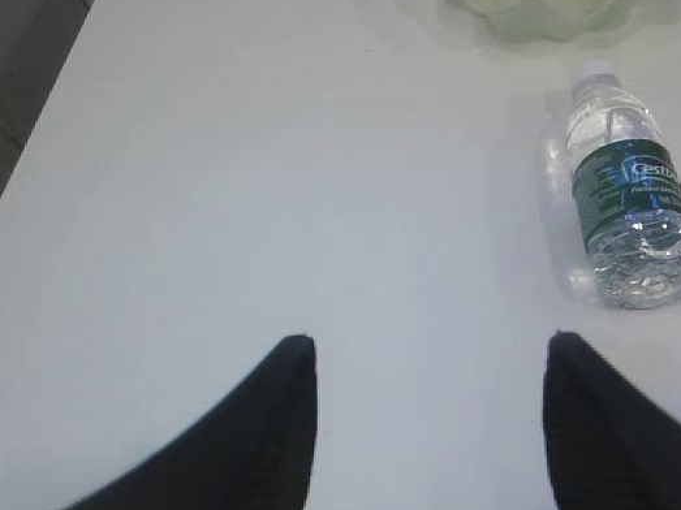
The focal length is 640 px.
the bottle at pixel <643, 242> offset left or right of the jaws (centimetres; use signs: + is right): +11.5
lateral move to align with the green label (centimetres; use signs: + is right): +11.4
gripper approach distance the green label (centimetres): 24.3
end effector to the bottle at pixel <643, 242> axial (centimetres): 20.9
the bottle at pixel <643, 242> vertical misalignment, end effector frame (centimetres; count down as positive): +6.4
